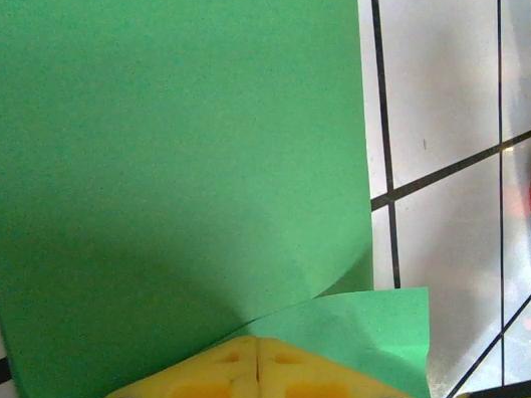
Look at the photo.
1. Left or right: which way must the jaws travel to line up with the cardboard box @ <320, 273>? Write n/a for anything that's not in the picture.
n/a
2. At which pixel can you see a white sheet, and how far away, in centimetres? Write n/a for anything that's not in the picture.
n/a
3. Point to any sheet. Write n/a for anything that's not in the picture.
<158, 151>
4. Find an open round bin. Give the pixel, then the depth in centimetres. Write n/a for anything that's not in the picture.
n/a
